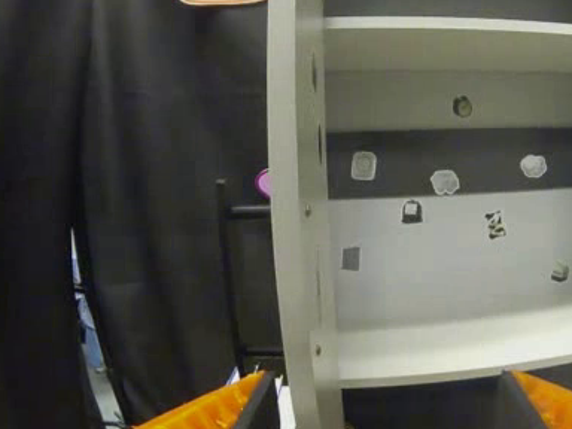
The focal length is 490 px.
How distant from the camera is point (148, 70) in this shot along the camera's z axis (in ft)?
2.709

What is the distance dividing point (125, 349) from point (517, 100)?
91.3 centimetres

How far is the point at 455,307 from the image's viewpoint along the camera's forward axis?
2.488 feet

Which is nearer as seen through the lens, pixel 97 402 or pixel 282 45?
pixel 282 45

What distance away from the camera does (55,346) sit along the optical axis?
736 millimetres

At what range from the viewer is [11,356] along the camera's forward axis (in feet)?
2.038

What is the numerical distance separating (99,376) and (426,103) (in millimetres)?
886

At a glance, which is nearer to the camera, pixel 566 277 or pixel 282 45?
pixel 282 45

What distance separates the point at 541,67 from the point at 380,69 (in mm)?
274

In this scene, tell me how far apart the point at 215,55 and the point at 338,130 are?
284 mm

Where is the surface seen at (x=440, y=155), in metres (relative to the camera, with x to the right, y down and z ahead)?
(0.254, -0.110, 0.753)

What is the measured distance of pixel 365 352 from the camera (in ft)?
2.018

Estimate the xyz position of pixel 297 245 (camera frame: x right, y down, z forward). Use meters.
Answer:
(0.005, 0.018, 0.243)

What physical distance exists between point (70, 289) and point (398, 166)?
63.8cm

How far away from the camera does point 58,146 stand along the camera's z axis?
76.1cm

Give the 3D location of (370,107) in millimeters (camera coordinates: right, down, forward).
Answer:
(136, -199, 755)

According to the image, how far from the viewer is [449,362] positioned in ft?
1.794

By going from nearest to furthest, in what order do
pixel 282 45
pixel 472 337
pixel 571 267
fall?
pixel 282 45 < pixel 472 337 < pixel 571 267

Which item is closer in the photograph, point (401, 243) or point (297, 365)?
point (297, 365)

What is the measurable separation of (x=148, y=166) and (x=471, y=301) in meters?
0.645

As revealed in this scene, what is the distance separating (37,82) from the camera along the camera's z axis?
68.9 centimetres

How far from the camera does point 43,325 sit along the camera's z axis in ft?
2.342

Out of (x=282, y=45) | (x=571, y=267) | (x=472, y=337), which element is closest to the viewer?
(x=282, y=45)
